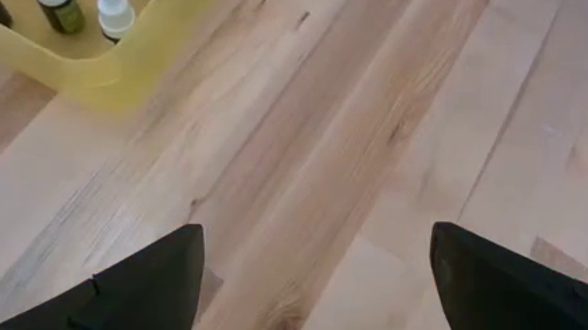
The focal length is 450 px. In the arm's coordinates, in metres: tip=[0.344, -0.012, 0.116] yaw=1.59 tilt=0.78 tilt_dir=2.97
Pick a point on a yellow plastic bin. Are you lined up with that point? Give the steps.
Yellow plastic bin: pixel (107, 73)
Where the gripper would land if lowered vertically: (258, 303)
Offset right in the picture ≈ -0.074 m
Offset up in the picture ≈ 0.088 m
Picture right, in the arm's axes = (cos(yaw), sin(yaw)) = (cos(1.59), sin(1.59)) = (-0.019, 1.000)
Picture up, in the arm's axes = (-sin(yaw), cos(yaw)) = (-1.000, -0.019)
Move = offset right · picture right + offset up · picture up = -0.074 · (-0.019, 1.000) + 0.088 · (-1.000, -0.019) = (-0.087, -0.076) m
Goal = tip + move = (0.344, -0.012) + (-0.087, -0.076) = (0.257, -0.088) m
Length of the move = √((-0.087)² + (-0.076)²) = 0.116 m
Lined up (within 0.02 m)? 0.116 ≥ 0.02, so no
